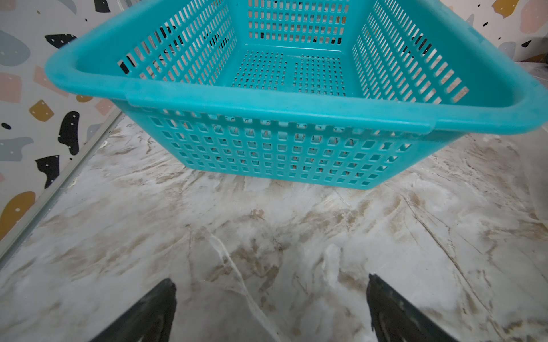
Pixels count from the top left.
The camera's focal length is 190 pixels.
the teal perforated plastic basket @ x=266, y=101 side-to-side offset relative to the gripper	Left 0.2cm
forward end effector travel left to the teal perforated plastic basket @ x=266, y=101	2.7cm
the teal perforated plastic basket @ x=266, y=101 height off gripper centerline, wrist view	Up 7.8cm
